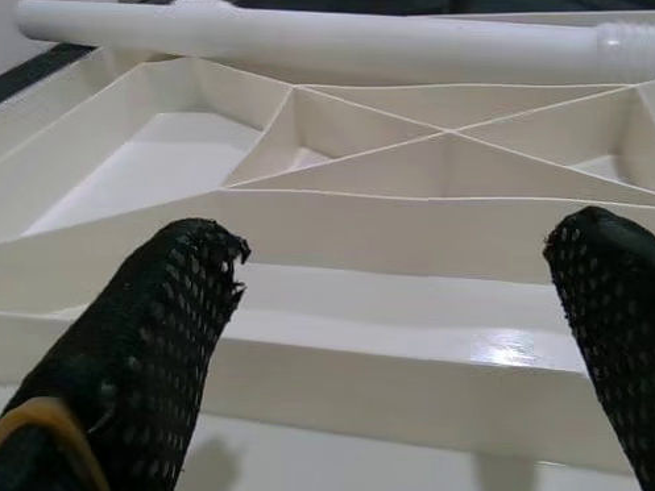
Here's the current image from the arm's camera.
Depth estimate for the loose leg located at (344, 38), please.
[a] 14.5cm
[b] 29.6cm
[b] 29.6cm
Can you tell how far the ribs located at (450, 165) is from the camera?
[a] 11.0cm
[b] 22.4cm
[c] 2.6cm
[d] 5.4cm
[b] 22.4cm
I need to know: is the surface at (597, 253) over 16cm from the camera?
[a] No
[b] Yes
[a] No
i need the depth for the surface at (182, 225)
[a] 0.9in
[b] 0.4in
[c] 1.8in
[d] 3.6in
[d] 3.6in
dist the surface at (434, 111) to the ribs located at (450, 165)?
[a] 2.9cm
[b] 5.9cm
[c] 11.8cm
[b] 5.9cm
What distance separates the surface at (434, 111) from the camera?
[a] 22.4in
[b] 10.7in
[b] 10.7in
